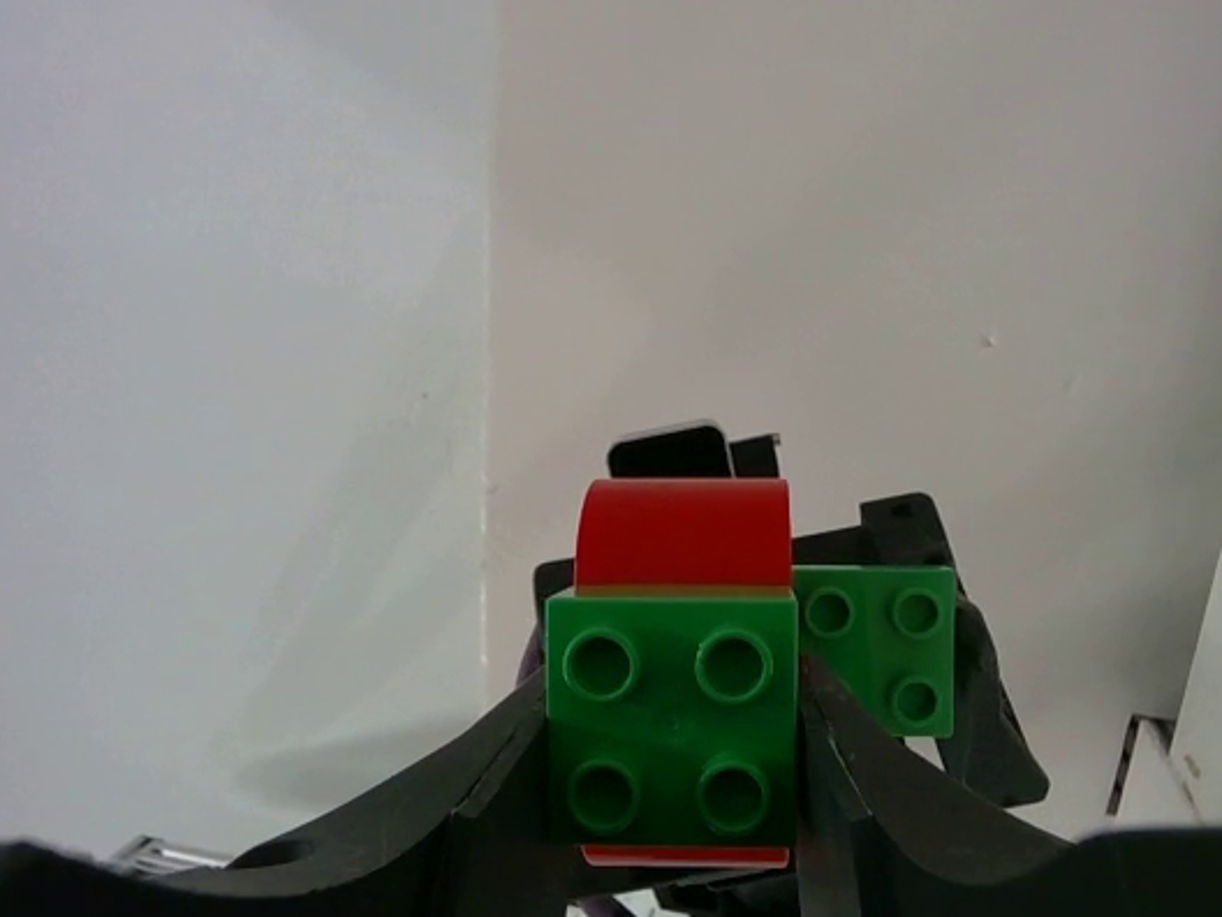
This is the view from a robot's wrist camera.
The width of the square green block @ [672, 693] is 3 centimetres.
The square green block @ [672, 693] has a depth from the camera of 12 centimetres.
